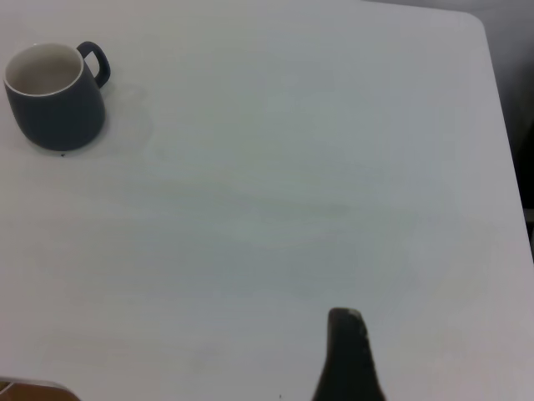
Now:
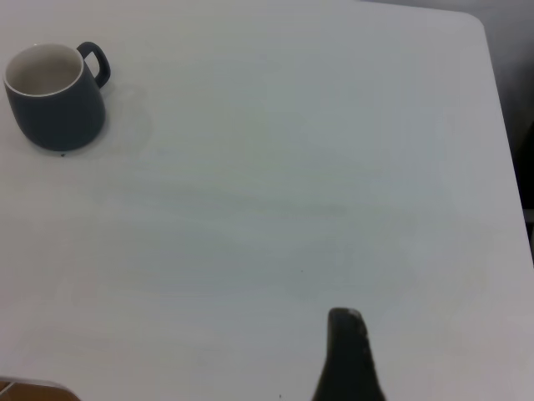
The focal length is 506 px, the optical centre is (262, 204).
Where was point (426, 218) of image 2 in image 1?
[427, 218]
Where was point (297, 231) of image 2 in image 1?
[298, 232]
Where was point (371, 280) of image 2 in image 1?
[372, 280]
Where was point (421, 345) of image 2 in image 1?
[422, 345]
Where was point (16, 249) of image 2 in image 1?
[16, 249]
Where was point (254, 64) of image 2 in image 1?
[254, 64]
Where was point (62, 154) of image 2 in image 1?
[62, 154]
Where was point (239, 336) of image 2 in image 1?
[239, 336]
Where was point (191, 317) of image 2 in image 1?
[192, 318]
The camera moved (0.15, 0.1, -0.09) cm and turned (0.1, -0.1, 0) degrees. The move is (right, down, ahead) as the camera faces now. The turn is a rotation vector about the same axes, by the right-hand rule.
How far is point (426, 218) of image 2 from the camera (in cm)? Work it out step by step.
Match in image 1: (427, 218)
Lens distortion: small
With the camera's turn undone = (427, 218) rotated by (-0.1, 0.1, 0) degrees = (428, 219)
Parallax in x = 428 - 426 = 2 px, too small to triangulate
Depth: about 55.7 cm
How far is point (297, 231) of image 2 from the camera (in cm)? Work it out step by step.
Match in image 1: (298, 232)
Lens distortion: small
With the camera's turn undone = (298, 232) rotated by (-0.1, 0.1, 0) degrees = (299, 233)
Parallax in x = 299 - 297 = 2 px, too small to triangulate
Depth: about 54.3 cm
